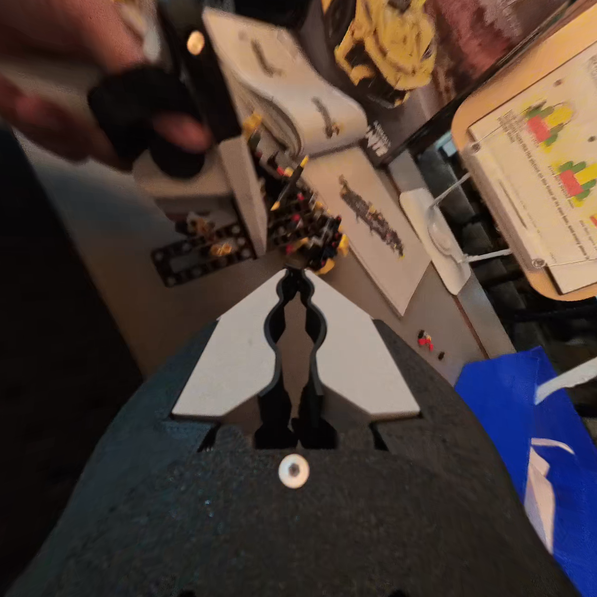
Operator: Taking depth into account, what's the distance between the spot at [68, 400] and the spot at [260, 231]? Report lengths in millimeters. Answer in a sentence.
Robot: distance from the spot at [68, 400] to the spot at [260, 231] is roughly 133 mm
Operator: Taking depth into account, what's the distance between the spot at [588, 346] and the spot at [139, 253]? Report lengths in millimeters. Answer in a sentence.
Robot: distance from the spot at [588, 346] to the spot at [139, 253] is roughly 3291 mm
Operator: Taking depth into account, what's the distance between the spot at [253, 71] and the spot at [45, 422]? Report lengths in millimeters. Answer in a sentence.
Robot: distance from the spot at [253, 71] to the spot at [45, 422] is roughly 429 mm
